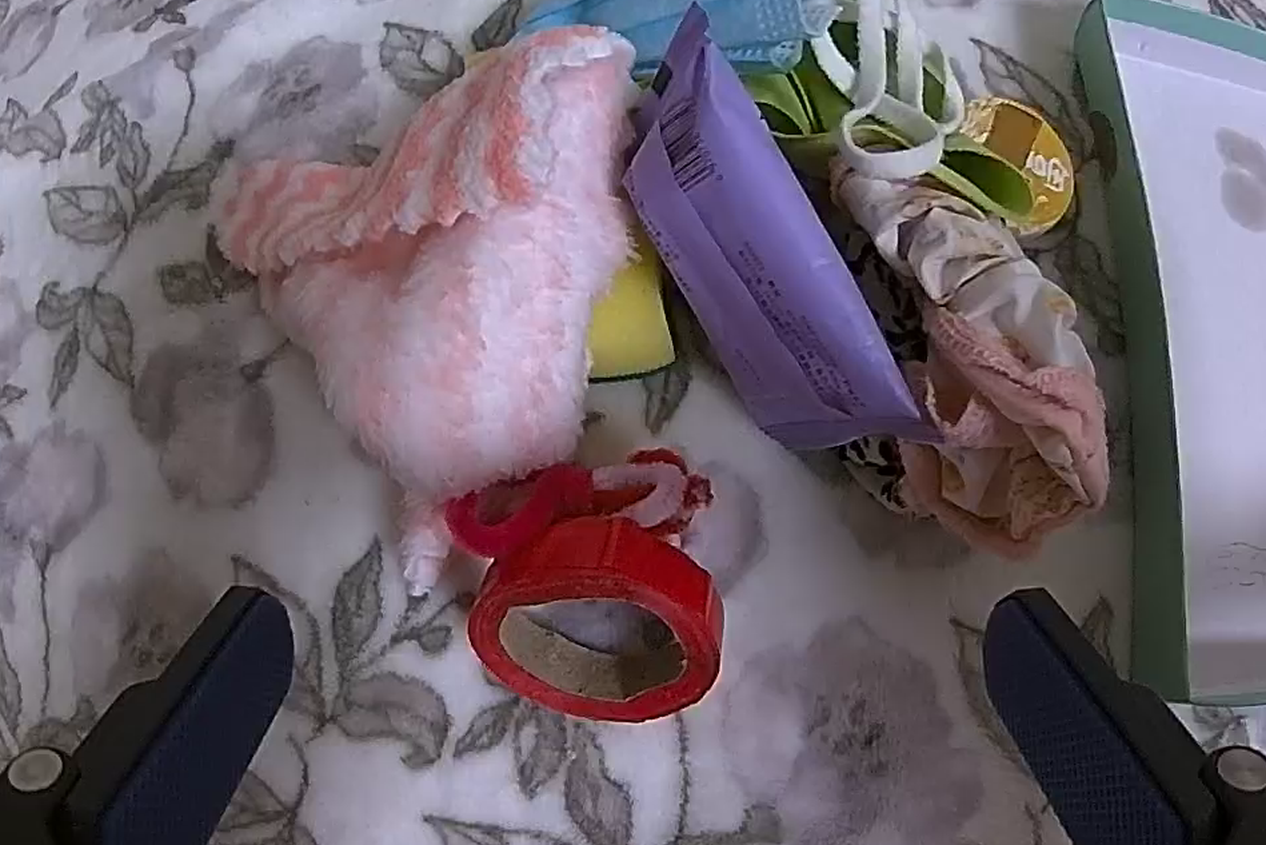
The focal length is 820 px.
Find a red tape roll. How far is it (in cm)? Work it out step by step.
Location: (595, 554)
Edge pixels: (495, 564), (713, 683)
Apparent size = √((713 − 495)² + (683 − 564)²) = 248 px
True size ≈ 5.7 cm
Distance = focal length × true size / apparent size = 820 × 5.7 / 248 = 18.8 cm
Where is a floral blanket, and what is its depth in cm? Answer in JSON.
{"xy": [3, 415], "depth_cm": 23.9}
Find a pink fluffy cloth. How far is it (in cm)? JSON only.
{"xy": [439, 278], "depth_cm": 17.0}
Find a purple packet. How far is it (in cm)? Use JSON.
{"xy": [729, 218], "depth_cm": 16.8}
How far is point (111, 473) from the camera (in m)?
0.23
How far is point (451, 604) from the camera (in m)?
0.21
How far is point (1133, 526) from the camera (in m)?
0.20
